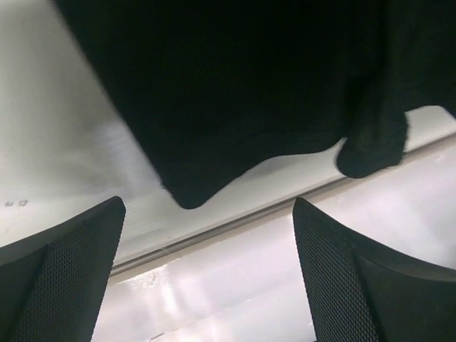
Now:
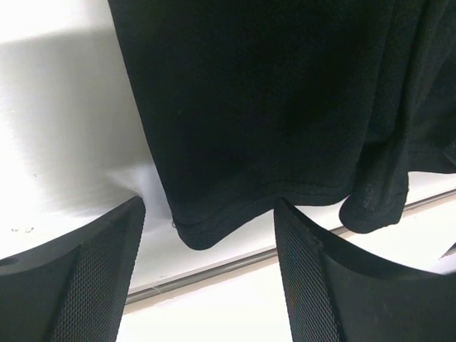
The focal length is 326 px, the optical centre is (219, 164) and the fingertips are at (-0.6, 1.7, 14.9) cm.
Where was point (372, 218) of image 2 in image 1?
[368, 160]
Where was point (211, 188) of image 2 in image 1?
[195, 145]
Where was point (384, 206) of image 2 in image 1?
[380, 147]
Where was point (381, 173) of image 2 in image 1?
[371, 111]
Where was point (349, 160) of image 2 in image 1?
[335, 99]
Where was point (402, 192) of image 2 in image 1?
[400, 130]
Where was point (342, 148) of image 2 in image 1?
[325, 88]
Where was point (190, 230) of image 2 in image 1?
[181, 190]
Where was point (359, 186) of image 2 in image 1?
[351, 128]
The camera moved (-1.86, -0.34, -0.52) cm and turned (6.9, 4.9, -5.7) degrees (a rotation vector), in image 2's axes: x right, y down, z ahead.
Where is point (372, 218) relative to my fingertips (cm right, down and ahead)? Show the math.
In image 1: (368, 160)
Lens distortion: small
Without the rotation = (368, 160) rotated by (-6.9, -4.9, 5.7) degrees = (334, 212)
Parallax in x = 334 - 372 = -38 px
Pixels from centre = 334 - 219 = 115 px
Depth = (focal length × move right - pixels from centre × move ahead) / parallax = (326 × (-1.86) - 115 × (-0.52)) / (-38) = (-606.36 - (-59.8)) / (-38) = -546.56 / (-38) = 14.4 cm
Right of the camera = (x - centre x) × depth / focal length = (372 - 219) × 14.4 / 326 = 6.8 cm
Down from the camera = (y - centre y) × depth / focal length = (218 - 164) × 14.4 / 326 = 2.4 cm
Offset = (right, down, depth) - fingertips = (6.8, 2.4, 14.4) - (-0.6, 1.7, 14.9) = (7.4, 0.7, -0.5) cm
Between the fingers? no
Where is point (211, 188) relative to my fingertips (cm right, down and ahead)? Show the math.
In image 1: (195, 145)
Lens distortion: small
Without the rotation = (195, 145) rotated by (-6.9, -4.9, 5.7) degrees = (167, 181)
Parallax in x = 167 - 211 = -44 px
Pixels from centre = 167 - 219 = -52 px
Depth = (focal length × move right - pixels from centre × move ahead) / parallax = (326 × (-1.86) - (-52) × (-0.52)) / (-44) = (-606.36 - 27.04) / (-44) = -633.4 / (-44) = 14.4 cm
Right of the camera = (x - centre x) × depth / focal length = (211 - 219) × 14.4 / 326 = -0.4 cm
Down from the camera = (y - centre y) × depth / focal length = (188 - 164) × 14.4 / 326 = 1.1 cm
Offset = (right, down, depth) - fingertips = (-0.4, 1.1, 14.4) - (-0.6, 1.7, 14.9) = (0.2, -0.6, -0.5) cm
Between the fingers? yes
